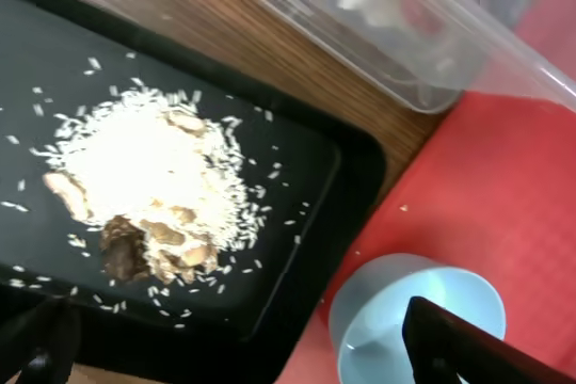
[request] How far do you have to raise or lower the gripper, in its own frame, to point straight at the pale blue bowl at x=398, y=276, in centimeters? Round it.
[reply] Move the gripper 7cm down.
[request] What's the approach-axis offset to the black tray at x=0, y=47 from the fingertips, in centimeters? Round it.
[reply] About 13cm along the axis.
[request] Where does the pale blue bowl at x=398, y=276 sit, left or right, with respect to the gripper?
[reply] Right for the pale blue bowl at x=398, y=276.
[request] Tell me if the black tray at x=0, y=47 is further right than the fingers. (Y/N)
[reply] N.
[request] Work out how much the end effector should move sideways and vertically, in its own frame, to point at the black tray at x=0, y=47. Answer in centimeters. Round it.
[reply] Move the gripper 13cm left and 6cm up.
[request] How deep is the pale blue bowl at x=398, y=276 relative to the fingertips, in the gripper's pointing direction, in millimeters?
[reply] 99mm more.
